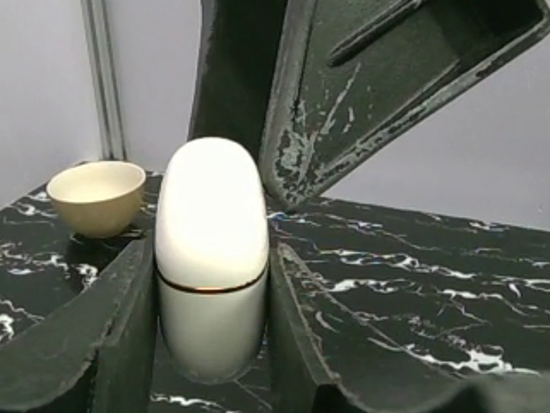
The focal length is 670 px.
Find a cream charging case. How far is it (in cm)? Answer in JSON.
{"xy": [209, 220], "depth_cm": 12.5}
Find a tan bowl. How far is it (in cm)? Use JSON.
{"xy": [96, 196], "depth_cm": 80.3}
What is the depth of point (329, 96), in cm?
15.3
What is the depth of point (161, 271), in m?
0.128
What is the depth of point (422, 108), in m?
0.158
